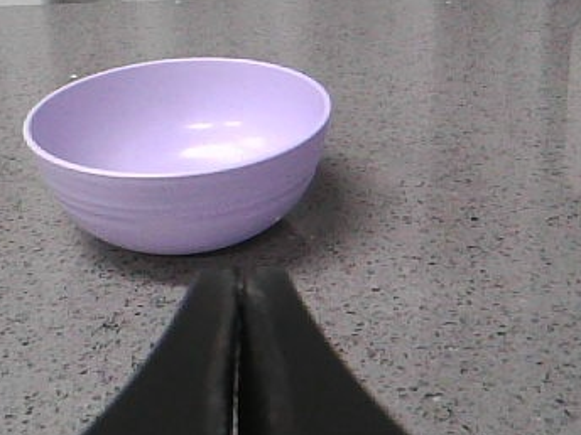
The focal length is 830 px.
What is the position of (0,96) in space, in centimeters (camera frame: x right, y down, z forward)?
(-19.1, -7.9, 53.9)

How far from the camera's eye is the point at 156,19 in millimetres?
692

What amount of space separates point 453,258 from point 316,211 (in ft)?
0.224

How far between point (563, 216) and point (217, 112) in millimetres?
169

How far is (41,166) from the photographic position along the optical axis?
1.074 feet

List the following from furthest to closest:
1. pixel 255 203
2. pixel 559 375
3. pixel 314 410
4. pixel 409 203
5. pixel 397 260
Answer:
1. pixel 409 203
2. pixel 397 260
3. pixel 255 203
4. pixel 559 375
5. pixel 314 410

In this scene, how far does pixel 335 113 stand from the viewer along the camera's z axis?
1.621ft

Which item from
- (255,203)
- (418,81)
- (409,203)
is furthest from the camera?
(418,81)

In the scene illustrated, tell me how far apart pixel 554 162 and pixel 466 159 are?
0.042m

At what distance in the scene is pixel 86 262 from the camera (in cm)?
36.0

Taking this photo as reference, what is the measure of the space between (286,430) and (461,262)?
0.283 m

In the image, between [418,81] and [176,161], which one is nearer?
[176,161]

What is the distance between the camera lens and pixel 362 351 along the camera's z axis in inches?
12.02

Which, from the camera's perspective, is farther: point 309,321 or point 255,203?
point 255,203

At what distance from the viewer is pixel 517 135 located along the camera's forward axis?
1.512 feet

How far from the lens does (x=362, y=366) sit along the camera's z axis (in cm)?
29.9

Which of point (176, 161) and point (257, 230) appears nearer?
point (257, 230)

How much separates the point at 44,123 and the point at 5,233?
0.056m

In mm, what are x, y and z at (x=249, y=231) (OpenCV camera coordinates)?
(-17, 6, 339)

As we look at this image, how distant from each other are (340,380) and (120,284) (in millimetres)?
265

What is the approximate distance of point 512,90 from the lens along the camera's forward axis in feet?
1.707

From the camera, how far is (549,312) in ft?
1.061

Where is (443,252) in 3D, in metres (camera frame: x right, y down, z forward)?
(0.064, 0.014, 0.360)
